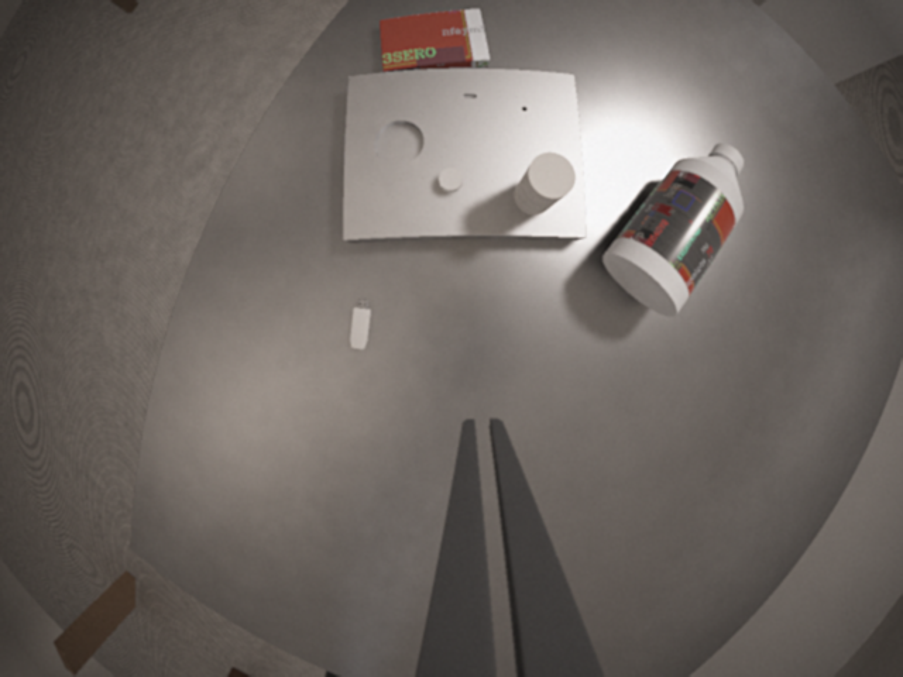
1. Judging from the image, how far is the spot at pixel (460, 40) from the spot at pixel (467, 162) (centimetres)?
11.8
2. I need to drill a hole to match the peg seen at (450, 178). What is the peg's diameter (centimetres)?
1.6
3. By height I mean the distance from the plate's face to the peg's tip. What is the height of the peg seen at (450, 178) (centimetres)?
0.9
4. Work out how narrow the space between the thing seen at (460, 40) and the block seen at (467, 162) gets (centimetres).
0.7
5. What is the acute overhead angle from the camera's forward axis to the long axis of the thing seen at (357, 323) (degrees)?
3
